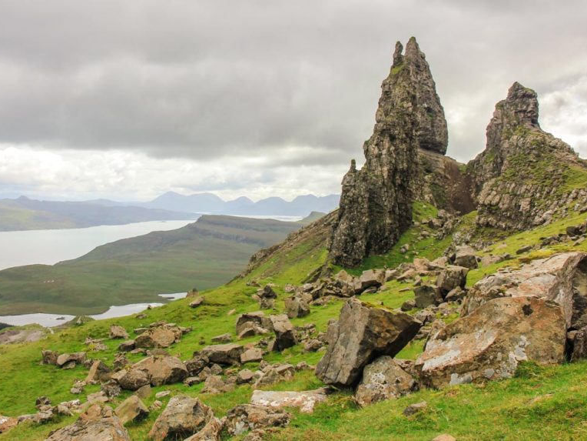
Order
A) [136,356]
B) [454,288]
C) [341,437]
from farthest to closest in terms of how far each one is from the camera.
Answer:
[136,356] > [454,288] > [341,437]

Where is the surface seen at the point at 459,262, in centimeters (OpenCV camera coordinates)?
(2432, 629, 5902)

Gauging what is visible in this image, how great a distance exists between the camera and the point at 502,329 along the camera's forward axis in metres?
19.3

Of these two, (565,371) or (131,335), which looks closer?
(565,371)

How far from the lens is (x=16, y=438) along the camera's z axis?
27.1 m

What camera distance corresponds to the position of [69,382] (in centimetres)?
4611

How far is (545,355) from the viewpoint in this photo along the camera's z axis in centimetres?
1845

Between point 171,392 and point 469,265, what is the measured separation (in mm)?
44451

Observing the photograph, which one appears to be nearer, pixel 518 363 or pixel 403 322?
pixel 518 363

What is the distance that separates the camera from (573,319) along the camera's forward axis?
65.3 ft

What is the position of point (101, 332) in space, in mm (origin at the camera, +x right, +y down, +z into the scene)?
(-32358, 18742, 63675)

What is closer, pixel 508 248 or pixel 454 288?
pixel 454 288

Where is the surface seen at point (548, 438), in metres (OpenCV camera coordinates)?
(7.93, 6.79, 12.60)

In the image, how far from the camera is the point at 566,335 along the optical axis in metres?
19.2

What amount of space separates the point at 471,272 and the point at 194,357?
37406 millimetres

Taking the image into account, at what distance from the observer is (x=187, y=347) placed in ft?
167

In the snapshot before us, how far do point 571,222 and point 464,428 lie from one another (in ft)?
249

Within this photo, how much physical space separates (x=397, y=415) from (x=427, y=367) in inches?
163

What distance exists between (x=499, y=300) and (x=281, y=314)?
129 feet

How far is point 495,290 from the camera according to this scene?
25390mm

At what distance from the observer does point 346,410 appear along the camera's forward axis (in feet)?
67.0

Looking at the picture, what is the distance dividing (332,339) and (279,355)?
16.1m

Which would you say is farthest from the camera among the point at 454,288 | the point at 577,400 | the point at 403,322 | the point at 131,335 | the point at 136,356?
the point at 131,335
